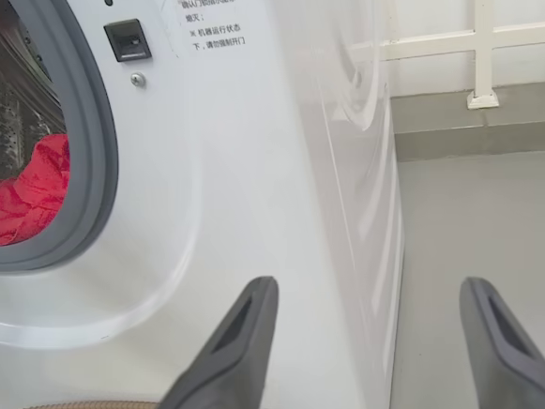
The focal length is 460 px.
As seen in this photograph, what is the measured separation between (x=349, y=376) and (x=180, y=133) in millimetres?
224

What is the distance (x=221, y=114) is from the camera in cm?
27.1

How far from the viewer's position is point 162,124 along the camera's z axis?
305mm

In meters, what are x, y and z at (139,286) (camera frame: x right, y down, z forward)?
(-0.105, 0.066, 0.388)

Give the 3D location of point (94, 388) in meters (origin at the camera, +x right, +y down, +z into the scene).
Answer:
(-0.170, 0.177, 0.463)

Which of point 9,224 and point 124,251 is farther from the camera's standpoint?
point 9,224

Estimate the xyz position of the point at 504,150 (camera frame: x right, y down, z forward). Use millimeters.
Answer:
(499, -122, 954)

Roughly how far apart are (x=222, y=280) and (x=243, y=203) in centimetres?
7.2

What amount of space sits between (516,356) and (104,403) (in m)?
0.47

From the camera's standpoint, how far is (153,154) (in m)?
0.32

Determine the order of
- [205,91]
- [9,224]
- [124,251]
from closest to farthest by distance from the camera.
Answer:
[205,91], [124,251], [9,224]

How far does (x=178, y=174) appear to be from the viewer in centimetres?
32.0

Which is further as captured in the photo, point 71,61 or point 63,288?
point 63,288

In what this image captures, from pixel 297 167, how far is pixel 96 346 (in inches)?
10.49

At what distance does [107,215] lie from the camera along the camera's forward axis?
362 millimetres

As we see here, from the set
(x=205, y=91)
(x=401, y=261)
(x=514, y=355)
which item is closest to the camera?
(x=514, y=355)

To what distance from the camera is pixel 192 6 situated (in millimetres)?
245

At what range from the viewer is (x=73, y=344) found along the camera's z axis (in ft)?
1.42

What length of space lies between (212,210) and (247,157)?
0.05 meters

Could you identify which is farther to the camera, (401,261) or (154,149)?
(401,261)

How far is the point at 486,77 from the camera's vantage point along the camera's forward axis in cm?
99.6

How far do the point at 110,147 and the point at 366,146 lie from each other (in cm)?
23.0

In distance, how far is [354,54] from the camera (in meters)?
0.42
